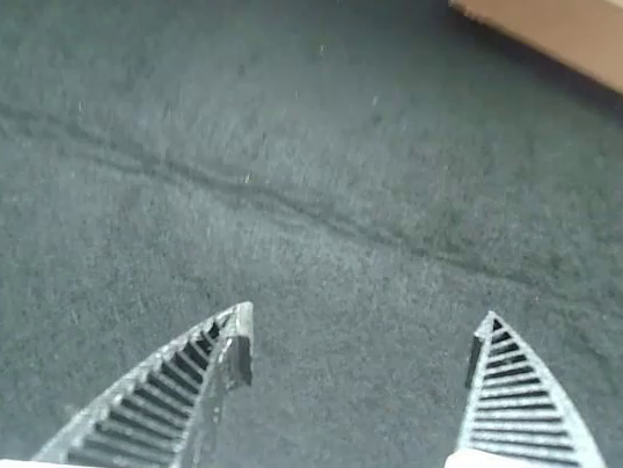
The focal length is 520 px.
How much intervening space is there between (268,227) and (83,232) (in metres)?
0.075

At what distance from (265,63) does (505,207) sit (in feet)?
0.477

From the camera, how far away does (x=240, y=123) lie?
256 millimetres

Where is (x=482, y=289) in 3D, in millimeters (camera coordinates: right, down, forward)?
(70, 23, 216)

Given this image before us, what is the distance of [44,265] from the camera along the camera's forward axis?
20.0cm

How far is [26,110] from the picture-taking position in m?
0.246

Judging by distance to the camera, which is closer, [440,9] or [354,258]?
[354,258]

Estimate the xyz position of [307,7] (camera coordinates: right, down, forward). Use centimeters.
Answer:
(-0.3, -13.6, 31.7)

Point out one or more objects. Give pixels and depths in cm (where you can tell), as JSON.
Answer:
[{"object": "black cloth", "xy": [162, 134], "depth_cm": 24.6}, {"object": "cardboard box", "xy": [555, 13]}]

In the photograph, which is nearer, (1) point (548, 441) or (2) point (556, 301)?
(1) point (548, 441)

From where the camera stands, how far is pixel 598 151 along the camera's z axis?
27.2 centimetres

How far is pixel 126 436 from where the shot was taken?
86 mm

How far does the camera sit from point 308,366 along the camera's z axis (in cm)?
18.8

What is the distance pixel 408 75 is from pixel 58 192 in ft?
0.618

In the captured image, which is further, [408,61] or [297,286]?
[408,61]

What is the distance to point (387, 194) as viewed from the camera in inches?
9.44

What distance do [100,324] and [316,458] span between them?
0.296ft

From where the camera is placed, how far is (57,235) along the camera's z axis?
208 millimetres
